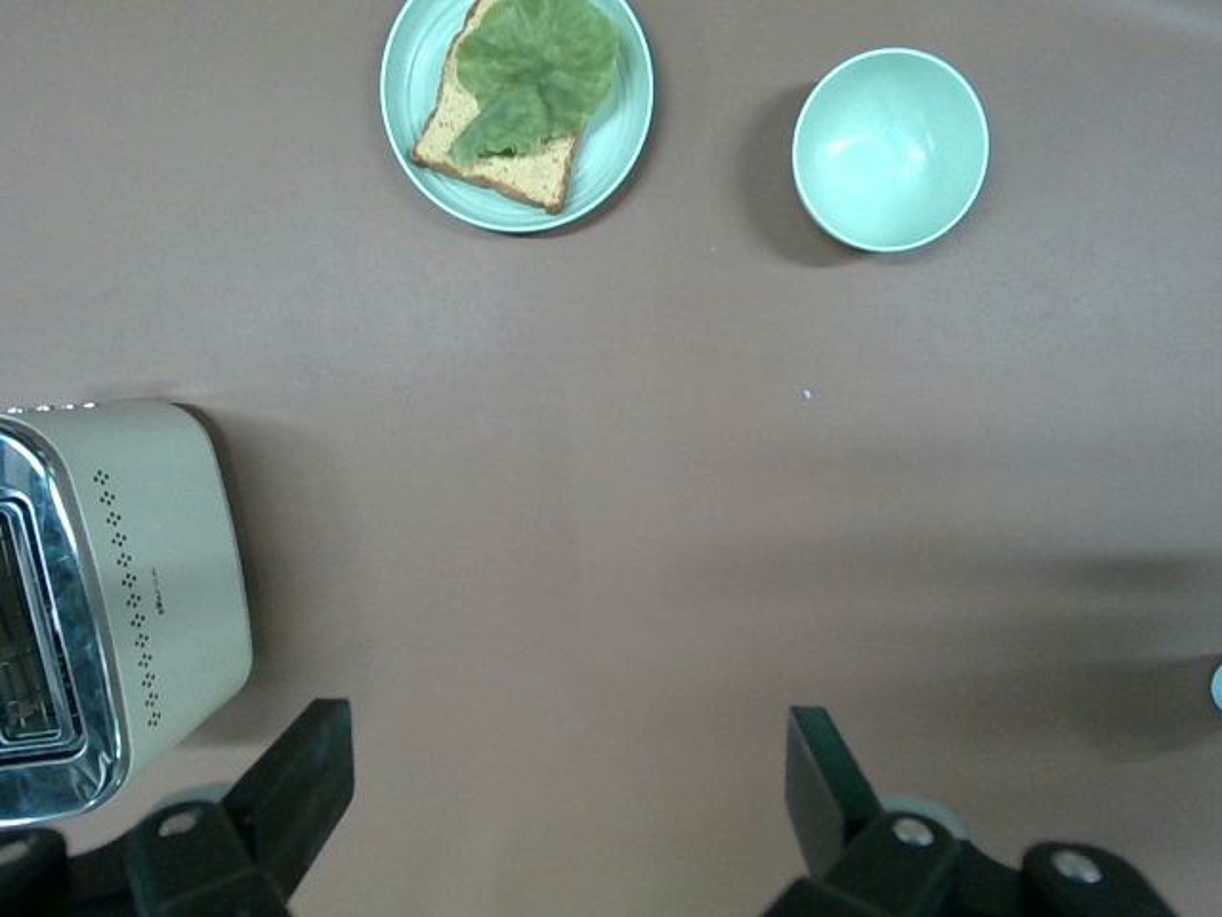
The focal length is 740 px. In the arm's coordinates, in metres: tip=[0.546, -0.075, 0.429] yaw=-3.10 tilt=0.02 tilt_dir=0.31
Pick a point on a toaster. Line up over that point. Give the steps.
Toaster: pixel (125, 621)
Where the gripper would land: (613, 494)
Gap right in the image ≈ -0.303 m
Gap up in the image ≈ -0.056 m
Image right, in the arm's axes = (cos(yaw), sin(yaw)) = (cos(-3.10), sin(-3.10)) = (-0.999, -0.042)
Image up, in the arm's axes = (-sin(yaw), cos(yaw)) = (0.042, -0.999)
Move = gap right · image right + gap up · image up = -0.303 · (-0.999, -0.042) + (-0.056) · (0.042, -0.999) = (0.300, 0.069) m
New position = tip + move = (0.546, -0.075) + (0.300, 0.069) = (0.846, -0.006) m
Length of the move = √(0.300² + 0.069²) = 0.308 m
Lined up before moving (within 0.02 m)? 0.308 ≥ 0.02, so no
